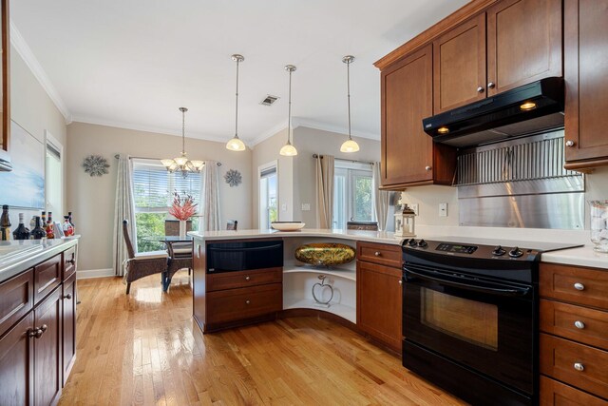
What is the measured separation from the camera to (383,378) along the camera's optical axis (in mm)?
2008

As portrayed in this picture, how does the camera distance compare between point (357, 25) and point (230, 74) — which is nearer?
point (357, 25)

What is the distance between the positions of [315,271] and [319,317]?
1.74ft

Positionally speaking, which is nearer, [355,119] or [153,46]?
[153,46]

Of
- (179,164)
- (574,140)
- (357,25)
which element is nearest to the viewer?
(574,140)

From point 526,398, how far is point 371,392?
0.82m

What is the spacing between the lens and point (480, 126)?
6.67 ft

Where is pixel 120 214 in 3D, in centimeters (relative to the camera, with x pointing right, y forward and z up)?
(-331, 529, -21)

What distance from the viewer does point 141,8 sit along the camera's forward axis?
2.42m

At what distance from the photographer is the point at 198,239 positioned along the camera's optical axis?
9.73ft

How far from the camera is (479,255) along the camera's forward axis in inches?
65.4

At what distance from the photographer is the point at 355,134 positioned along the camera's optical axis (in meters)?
6.03

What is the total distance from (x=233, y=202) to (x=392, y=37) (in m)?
4.67

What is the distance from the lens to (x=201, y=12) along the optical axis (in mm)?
2479

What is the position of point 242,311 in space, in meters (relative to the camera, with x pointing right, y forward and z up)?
(-0.59, 2.83, -1.05)

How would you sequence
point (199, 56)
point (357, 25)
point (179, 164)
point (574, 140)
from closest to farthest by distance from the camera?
point (574, 140)
point (357, 25)
point (199, 56)
point (179, 164)

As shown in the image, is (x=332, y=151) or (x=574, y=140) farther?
(x=332, y=151)

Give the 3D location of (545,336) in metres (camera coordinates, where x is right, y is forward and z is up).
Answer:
(1.19, 1.45, -0.66)

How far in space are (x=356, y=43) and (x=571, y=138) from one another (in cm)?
203

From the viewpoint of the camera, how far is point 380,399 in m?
1.79

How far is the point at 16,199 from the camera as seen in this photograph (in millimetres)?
2805

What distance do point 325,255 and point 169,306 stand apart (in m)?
2.10

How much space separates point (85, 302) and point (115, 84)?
2831 mm
